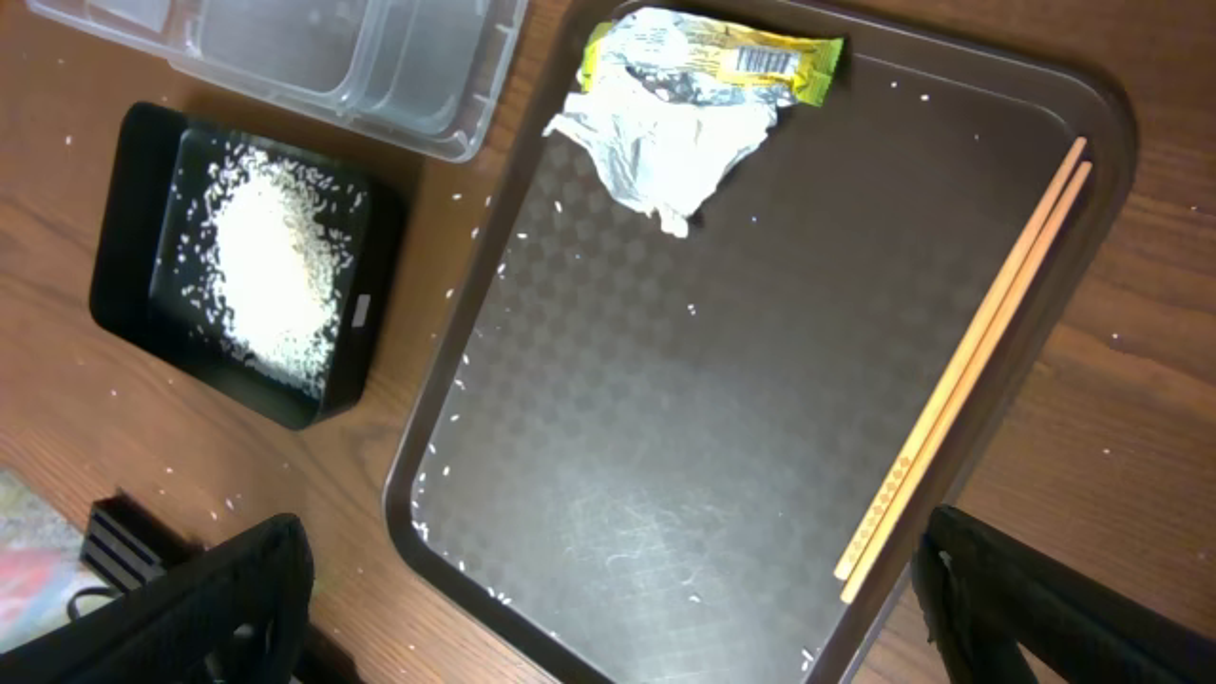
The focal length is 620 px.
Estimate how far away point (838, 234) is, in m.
0.323
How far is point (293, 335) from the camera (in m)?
0.469
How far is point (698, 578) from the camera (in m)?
0.354
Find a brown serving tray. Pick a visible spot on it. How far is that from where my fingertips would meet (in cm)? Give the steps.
Where the fingertips would meet: at (601, 565), depth ≈ 9.5 cm
Brown serving tray: at (652, 445), depth ≈ 36.4 cm
Forward = object depth - fingertip depth = 36.4 - 9.5 = 26.9 cm
Right of the fingertips ≈ 3.0 cm
Down from the fingertips ≈ 2.8 cm
Straight-line distance = √(forward² + right² + down²) = √(26.9² + 3.0² + 2.8²) = 27.2 cm
